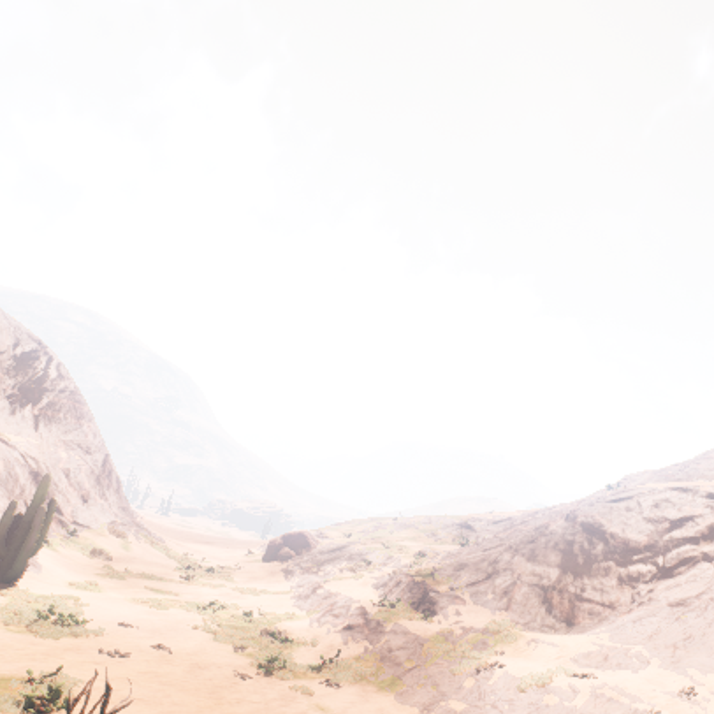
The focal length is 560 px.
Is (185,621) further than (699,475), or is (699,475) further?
(699,475)

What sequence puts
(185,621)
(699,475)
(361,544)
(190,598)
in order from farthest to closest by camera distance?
1. (361,544)
2. (699,475)
3. (190,598)
4. (185,621)

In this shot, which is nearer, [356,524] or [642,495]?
[642,495]

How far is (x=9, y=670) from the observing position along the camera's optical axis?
13869 mm

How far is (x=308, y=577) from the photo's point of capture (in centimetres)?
3528

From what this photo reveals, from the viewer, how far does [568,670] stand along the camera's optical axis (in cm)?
1483

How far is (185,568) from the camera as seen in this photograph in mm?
34438

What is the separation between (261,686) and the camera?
16.0 m

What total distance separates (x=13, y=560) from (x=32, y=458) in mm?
14387

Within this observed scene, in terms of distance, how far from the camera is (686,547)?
20.3 metres

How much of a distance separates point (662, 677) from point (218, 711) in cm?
1127

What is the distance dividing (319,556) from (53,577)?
63.8 ft

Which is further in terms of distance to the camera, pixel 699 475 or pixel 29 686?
pixel 699 475

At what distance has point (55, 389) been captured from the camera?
40.8 metres

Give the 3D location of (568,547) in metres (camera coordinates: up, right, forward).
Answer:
(-9.12, 10.09, 24.83)

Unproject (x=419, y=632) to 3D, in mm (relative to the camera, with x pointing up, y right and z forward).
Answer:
(-10415, 2424, 20248)

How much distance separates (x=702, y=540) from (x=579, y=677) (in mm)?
9868

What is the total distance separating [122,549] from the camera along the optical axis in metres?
35.1

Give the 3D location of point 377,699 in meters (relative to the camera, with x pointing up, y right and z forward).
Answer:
(-10.38, 0.68, 16.30)

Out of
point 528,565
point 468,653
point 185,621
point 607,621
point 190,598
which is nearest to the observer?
point 468,653

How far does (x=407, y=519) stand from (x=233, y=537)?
28347 mm

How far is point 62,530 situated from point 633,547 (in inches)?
1197

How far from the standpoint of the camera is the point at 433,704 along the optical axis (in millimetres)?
15053
